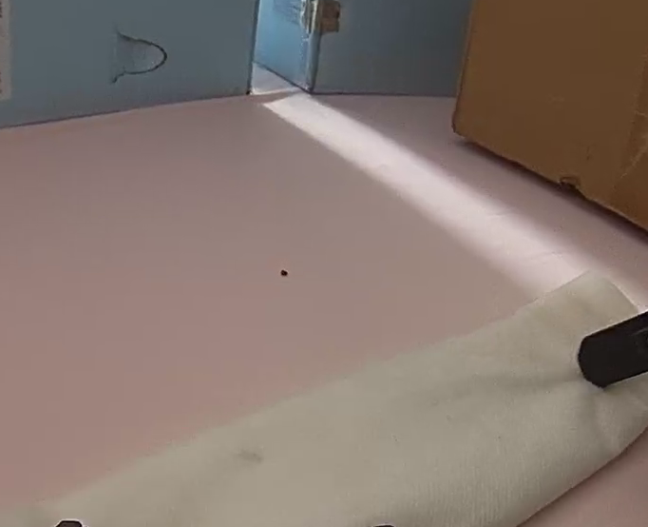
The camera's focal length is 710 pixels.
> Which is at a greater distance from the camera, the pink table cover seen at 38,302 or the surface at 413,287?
The surface at 413,287
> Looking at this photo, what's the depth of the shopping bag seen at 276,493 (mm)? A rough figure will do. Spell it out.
One hundred fifty-nine millimetres
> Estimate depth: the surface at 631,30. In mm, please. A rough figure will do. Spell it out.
Three hundred fifty-four millimetres
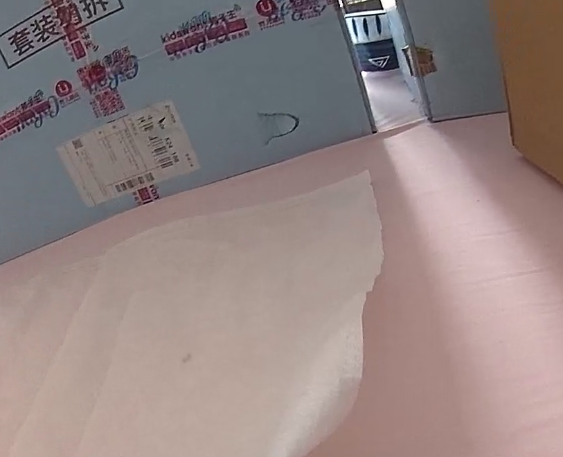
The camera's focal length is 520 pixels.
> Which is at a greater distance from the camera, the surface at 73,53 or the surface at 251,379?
The surface at 73,53
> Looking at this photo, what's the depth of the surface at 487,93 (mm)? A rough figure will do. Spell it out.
Four hundred forty-eight millimetres
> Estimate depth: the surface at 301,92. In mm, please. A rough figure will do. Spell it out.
Four hundred fifty-seven millimetres
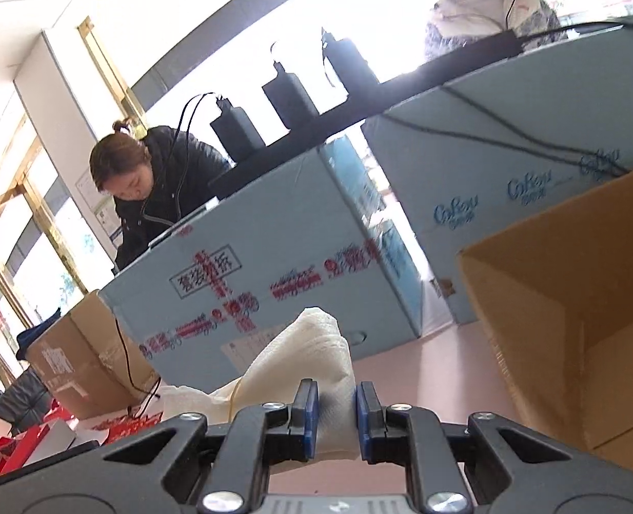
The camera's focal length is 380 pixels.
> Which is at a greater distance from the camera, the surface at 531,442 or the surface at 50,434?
The surface at 50,434
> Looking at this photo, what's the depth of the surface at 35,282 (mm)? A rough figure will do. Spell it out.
Three thousand two hundred ninety-four millimetres
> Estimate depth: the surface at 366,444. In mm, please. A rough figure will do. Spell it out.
Ninety-one millimetres
